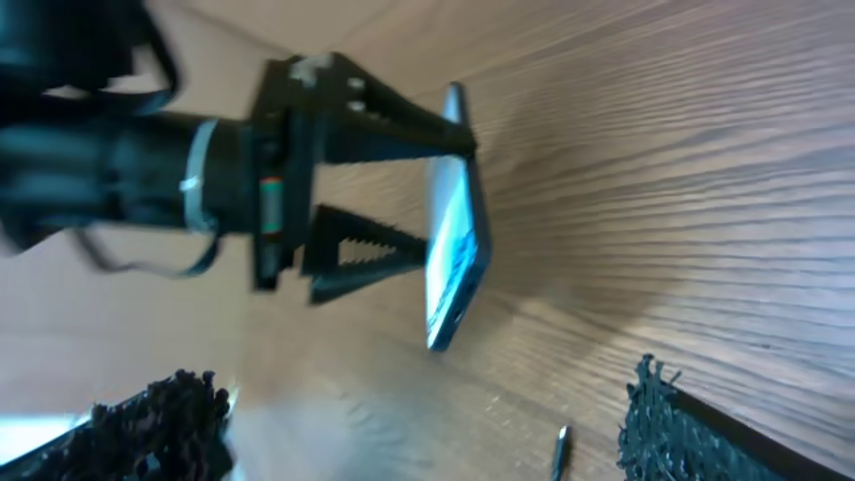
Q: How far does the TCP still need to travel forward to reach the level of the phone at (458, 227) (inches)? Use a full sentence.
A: Depth-wise, along the approach, the phone at (458, 227) lies in front of the fingers by 4.1 in.
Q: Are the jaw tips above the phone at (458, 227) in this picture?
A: No.
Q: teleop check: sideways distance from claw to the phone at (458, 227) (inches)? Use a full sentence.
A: The left-right offset of the phone at (458, 227) with respect to the end effector is 0.6 in to the right.
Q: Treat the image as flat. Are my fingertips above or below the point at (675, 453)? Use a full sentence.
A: The fingertips appear above the point at (675, 453) in the image.
